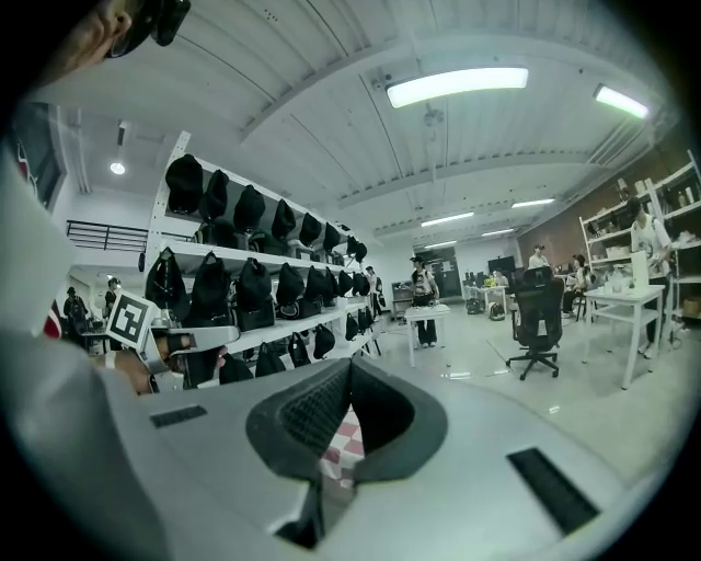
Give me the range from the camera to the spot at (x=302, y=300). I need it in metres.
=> 1.220
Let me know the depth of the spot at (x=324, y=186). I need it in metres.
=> 2.448
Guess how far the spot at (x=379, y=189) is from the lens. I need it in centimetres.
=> 252.5
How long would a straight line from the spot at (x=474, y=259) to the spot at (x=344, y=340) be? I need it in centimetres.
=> 484.7
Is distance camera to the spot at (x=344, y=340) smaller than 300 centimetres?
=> Yes
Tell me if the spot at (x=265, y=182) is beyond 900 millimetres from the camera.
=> Yes
